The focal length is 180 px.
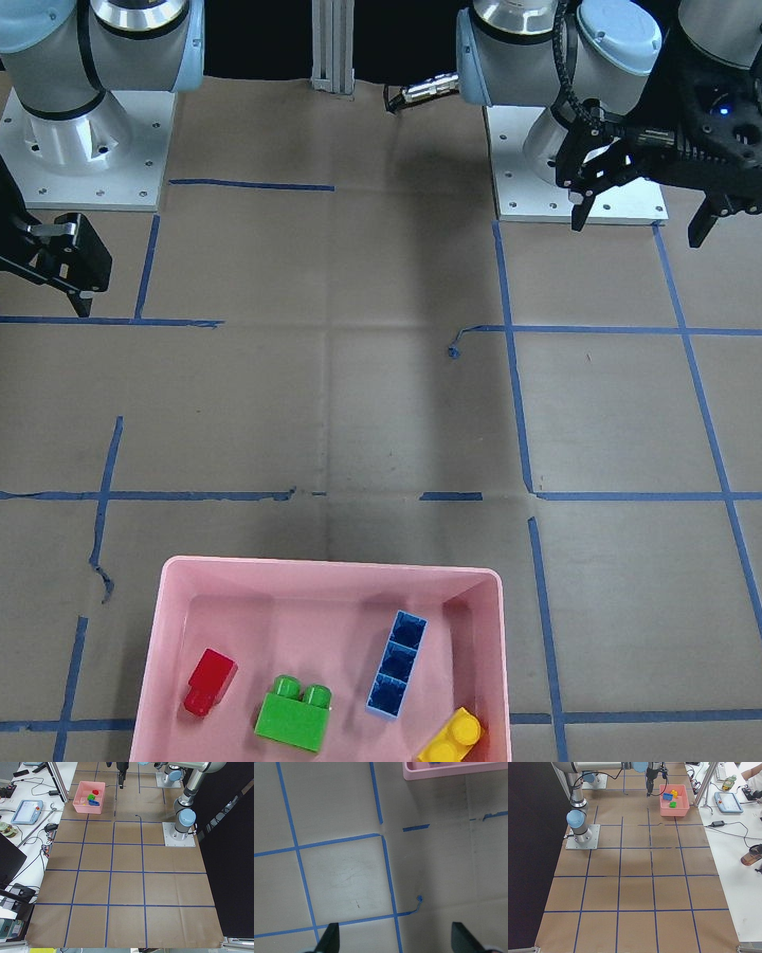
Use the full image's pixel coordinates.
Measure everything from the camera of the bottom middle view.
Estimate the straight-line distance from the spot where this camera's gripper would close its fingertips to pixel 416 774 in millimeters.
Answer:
357

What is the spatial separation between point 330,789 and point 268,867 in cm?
28.0

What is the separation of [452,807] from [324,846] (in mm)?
362

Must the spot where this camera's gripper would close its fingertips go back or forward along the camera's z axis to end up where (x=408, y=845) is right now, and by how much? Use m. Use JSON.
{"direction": "forward", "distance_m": 0.346}

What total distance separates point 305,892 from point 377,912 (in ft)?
0.709

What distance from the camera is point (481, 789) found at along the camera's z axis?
0.483 metres

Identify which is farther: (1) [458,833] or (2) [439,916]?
(2) [439,916]

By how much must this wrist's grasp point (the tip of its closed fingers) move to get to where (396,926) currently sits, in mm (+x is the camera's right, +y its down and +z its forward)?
(27, 148, 384)

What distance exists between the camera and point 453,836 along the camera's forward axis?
50.2 centimetres

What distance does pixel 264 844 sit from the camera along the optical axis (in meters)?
0.507

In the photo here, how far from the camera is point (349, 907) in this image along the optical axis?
0.535m

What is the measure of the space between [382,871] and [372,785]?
23.4cm

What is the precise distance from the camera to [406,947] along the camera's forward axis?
554mm

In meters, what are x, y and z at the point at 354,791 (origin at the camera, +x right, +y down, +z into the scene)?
(-0.074, -0.172, 0.484)

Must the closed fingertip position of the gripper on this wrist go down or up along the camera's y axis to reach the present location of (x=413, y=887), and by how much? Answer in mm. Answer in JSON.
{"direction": "down", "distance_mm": 29}

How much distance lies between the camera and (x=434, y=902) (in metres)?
0.532

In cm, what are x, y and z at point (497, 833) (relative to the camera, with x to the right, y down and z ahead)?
(31.5, -6.4, 50.1)

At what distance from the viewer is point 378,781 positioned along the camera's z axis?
0.480m

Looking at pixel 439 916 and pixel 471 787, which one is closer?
pixel 471 787

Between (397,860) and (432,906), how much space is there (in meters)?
0.171

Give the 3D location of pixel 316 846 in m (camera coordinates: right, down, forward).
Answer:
(-0.184, -0.030, 0.507)

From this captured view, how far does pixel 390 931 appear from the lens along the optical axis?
546 millimetres

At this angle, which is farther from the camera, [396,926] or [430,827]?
[396,926]

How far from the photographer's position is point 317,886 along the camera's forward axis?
1.724 ft

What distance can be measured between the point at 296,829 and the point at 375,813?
0.219 metres
